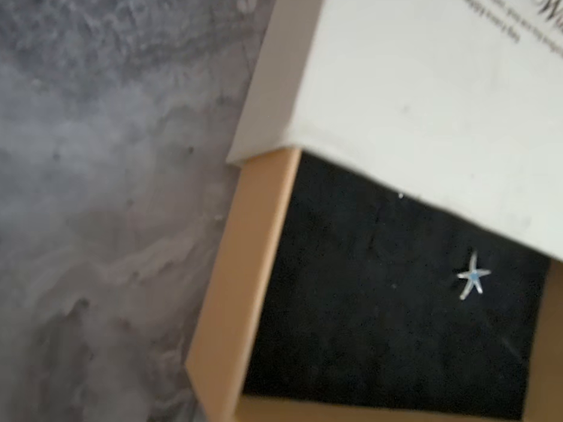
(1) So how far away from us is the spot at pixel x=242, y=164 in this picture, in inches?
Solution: Maybe 3.5 inches.
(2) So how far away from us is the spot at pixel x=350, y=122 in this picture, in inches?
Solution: Maybe 2.8 inches.
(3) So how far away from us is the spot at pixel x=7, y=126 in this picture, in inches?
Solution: Maybe 3.1 inches.
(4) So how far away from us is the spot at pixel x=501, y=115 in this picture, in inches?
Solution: Maybe 3.2 inches.
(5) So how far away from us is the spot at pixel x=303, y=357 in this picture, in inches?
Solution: Maybe 3.7 inches.
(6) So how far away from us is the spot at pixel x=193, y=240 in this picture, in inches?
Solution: Maybe 3.5 inches.
